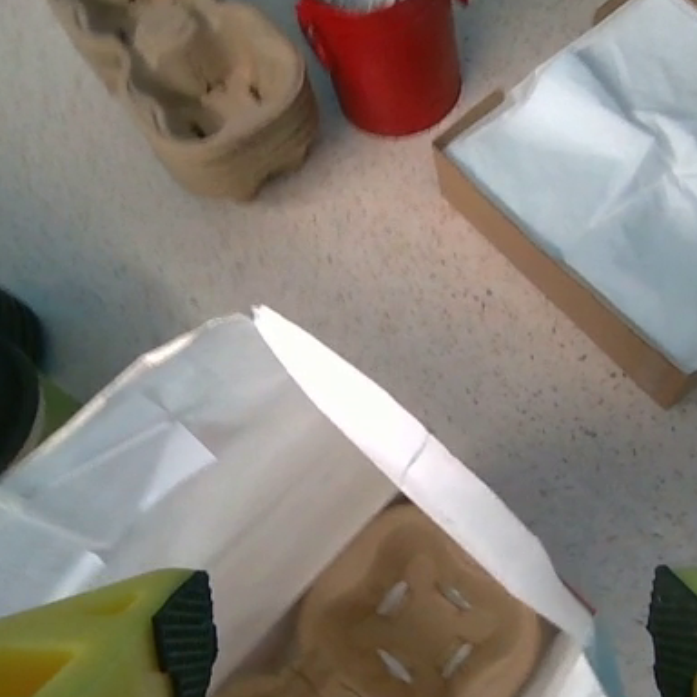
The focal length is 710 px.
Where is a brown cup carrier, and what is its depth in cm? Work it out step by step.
Pixel: (209, 78)
Edges: (126, 102), (252, 7)
Size in pixels = √((252 - 126)² + (102 - 7)²) = 158 px
True size ≈ 10.0 cm
Distance = focal length · true size / size in pixels = 710 · 10.0 / 158 = 44.9 cm
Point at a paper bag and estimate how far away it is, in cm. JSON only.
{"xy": [242, 451], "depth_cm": 22.6}
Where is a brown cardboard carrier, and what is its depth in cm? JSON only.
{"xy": [641, 360], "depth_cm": 38.7}
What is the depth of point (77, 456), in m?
0.18
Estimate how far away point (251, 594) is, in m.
0.31
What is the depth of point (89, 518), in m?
0.19
